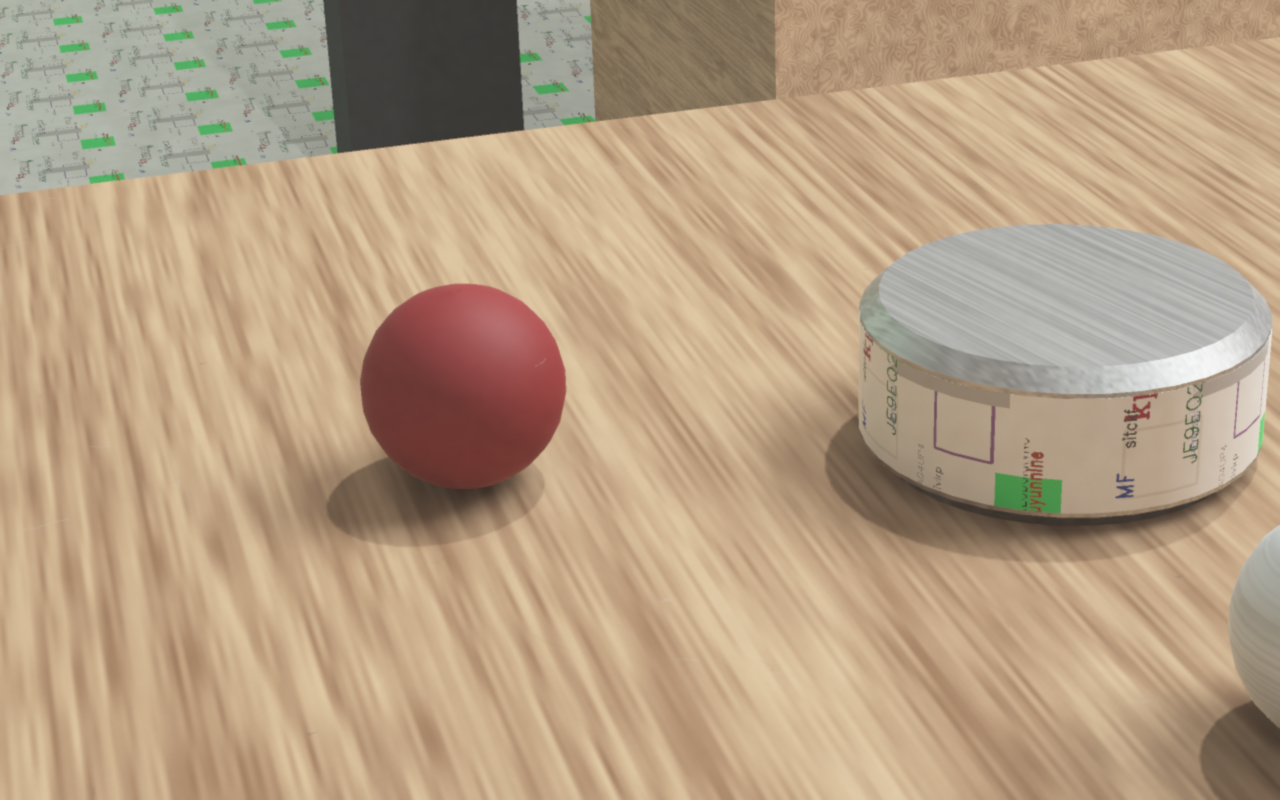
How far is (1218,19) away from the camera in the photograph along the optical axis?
2.074 m

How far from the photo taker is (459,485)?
0.489m

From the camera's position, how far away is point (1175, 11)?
2.059m

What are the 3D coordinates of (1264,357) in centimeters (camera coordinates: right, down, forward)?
(12.6, -0.9, 48.0)

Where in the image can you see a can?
(1063, 373)

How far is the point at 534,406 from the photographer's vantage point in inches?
18.94

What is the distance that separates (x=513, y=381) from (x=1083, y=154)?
25.7 cm

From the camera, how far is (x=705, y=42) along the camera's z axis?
2.164m

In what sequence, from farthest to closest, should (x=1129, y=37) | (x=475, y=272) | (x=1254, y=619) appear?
1. (x=1129, y=37)
2. (x=475, y=272)
3. (x=1254, y=619)

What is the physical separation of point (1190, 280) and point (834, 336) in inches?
3.80

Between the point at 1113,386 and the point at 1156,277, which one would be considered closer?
the point at 1113,386

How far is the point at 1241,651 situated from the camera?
39.2cm

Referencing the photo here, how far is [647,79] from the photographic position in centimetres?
238.0

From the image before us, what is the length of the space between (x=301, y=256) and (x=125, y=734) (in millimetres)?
227

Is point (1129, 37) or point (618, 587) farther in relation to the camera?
point (1129, 37)

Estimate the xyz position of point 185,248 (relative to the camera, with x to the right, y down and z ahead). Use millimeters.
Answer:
(-121, -40, 632)

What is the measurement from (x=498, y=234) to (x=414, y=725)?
0.238 metres

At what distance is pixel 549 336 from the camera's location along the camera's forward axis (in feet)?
1.609
